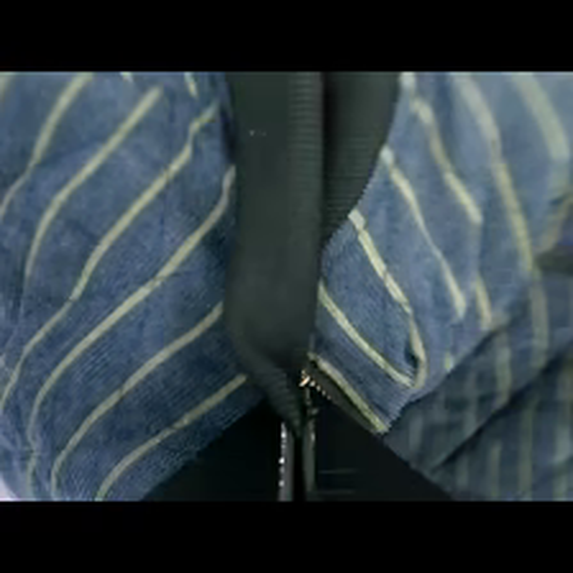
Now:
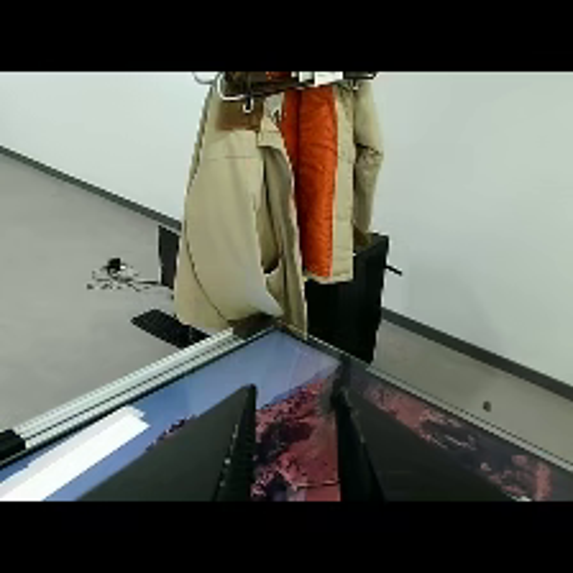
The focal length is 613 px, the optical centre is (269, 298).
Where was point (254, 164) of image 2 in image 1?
out of view
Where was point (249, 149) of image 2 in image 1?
out of view
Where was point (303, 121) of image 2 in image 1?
out of view
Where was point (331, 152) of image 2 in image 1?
out of view
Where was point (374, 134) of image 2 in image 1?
out of view
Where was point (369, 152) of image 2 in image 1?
out of view
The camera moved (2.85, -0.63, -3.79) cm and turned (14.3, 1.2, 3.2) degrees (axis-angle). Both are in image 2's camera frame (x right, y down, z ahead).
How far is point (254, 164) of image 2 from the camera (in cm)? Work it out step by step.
In image 1: out of view, so can't triangulate
Depth by eye ≈ 118.8 cm
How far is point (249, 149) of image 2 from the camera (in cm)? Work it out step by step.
In image 1: out of view, so can't triangulate
Depth by eye ≈ 117.8 cm
